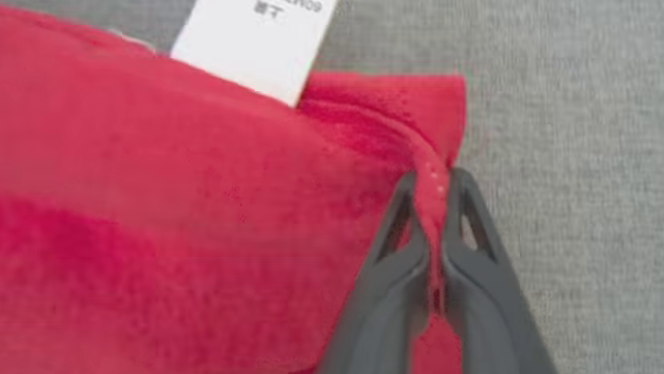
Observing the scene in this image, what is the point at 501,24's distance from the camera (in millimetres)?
157

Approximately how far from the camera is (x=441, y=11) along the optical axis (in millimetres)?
161

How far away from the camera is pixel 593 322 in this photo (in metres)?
0.132

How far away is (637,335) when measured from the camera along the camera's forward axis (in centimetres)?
13.0

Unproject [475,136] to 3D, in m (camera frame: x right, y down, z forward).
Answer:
(0.043, -0.016, 0.148)

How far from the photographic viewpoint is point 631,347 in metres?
0.130

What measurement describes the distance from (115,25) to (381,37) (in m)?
0.083

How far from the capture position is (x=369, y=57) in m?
0.159

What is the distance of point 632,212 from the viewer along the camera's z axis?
5.37 inches

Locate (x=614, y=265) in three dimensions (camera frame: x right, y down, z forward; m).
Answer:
(0.082, 0.024, 0.134)

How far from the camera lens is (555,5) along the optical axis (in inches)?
6.14

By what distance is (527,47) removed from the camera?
0.153 metres

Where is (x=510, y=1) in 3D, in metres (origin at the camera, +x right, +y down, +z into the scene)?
(0.059, -0.063, 0.159)
